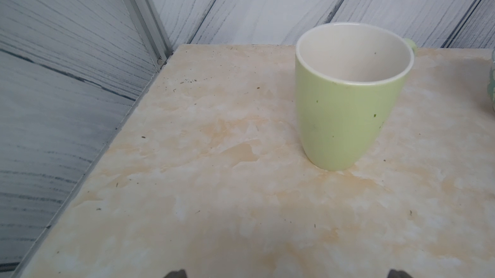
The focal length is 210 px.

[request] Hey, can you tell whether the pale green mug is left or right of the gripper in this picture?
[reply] right
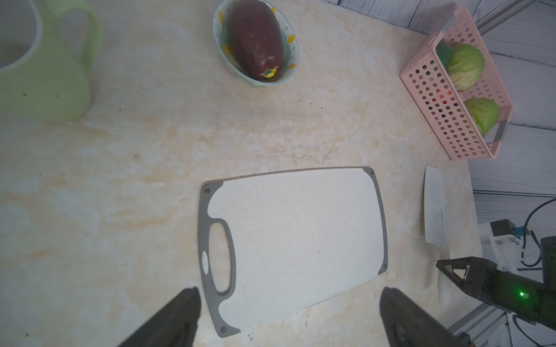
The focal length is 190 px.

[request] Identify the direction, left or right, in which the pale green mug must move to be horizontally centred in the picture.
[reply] right
